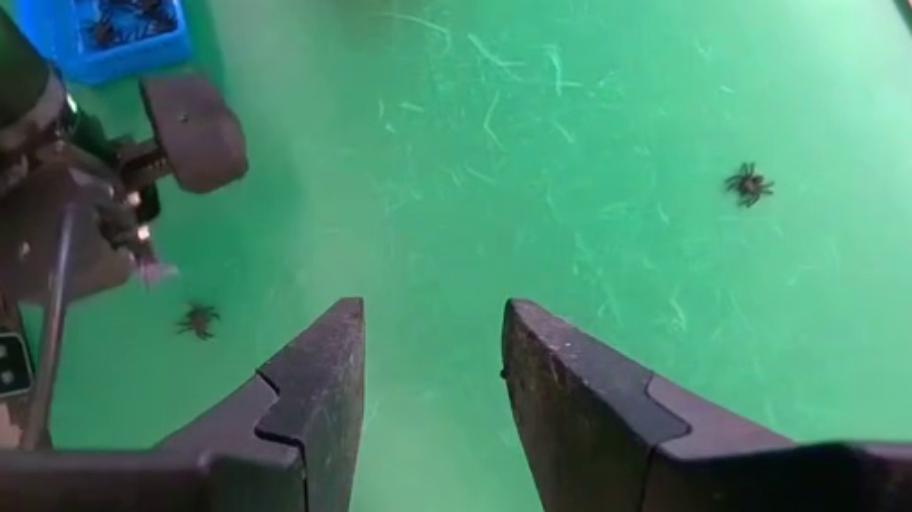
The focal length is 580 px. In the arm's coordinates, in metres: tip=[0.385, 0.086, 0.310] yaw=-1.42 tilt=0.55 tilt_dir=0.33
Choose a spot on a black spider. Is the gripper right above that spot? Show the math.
Black spider: at (748, 183)
Going straight down, the gripper lands at: (455, 340)
Offset right in the image ~ 0.215 m
Offset up in the image ~ 0.114 m
Image right, in the arm's axes = (cos(yaw), sin(yaw)) = (cos(-1.42), sin(-1.42)) = (0.150, -0.989)
Image up, in the arm's axes = (-sin(yaw), cos(yaw)) = (0.989, 0.150)
Move = offset right * image right + offset up * image up = 0.215 * (0.150, -0.989) + 0.114 * (0.989, 0.150) = (0.145, -0.196) m
New position = tip + move = (0.385, 0.086) + (0.145, -0.196) = (0.530, -0.110) m
Length of the move = sqrt(0.145**2 + (-0.196)**2) = 0.244 m
Lined up (within 0.02 m)? 0.244 >= 0.02, so no
